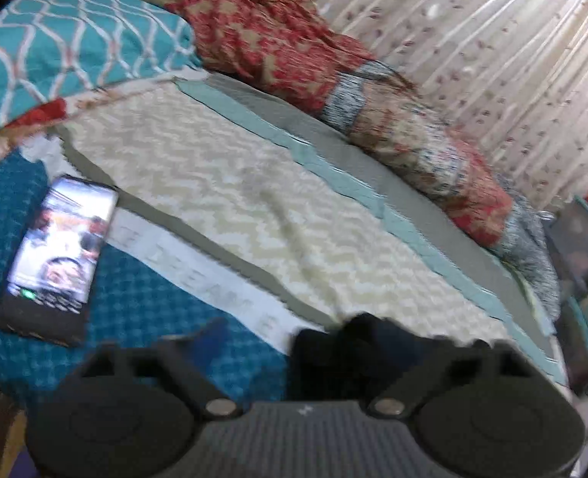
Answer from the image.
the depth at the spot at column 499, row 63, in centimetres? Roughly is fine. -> About 88 cm from the camera.
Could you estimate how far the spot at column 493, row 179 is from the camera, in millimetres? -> The spot at column 493, row 179 sits about 741 mm away.
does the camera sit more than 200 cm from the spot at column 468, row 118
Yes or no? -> No.
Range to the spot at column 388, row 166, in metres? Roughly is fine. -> The spot at column 388, row 166 sits about 0.68 m away.
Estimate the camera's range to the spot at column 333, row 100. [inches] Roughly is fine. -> About 24 in.
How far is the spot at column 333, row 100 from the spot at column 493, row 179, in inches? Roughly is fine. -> They're about 23 in apart.
